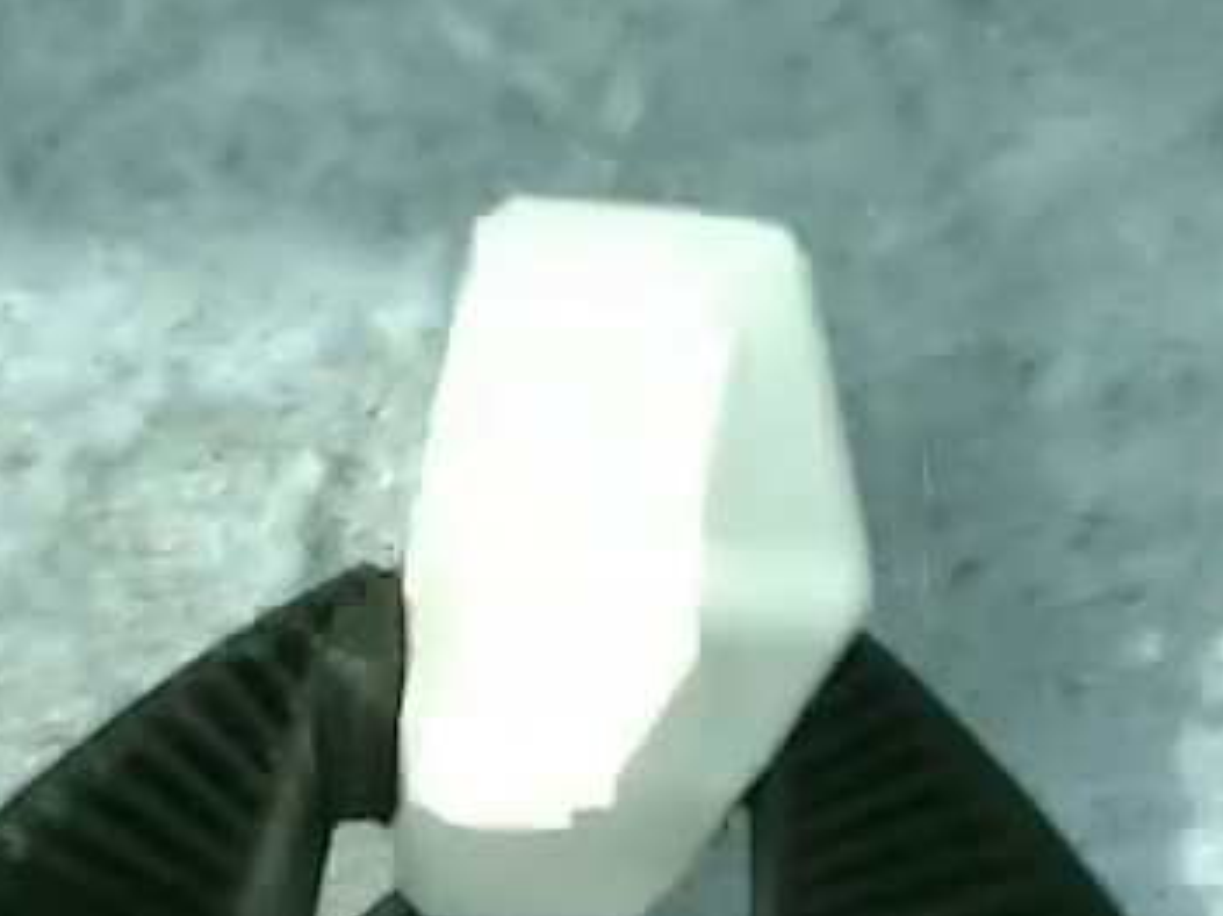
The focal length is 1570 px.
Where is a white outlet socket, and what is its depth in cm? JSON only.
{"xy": [618, 506], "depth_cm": 10.7}
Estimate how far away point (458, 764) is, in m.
0.113
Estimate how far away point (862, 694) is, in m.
0.111
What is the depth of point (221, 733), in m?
0.102
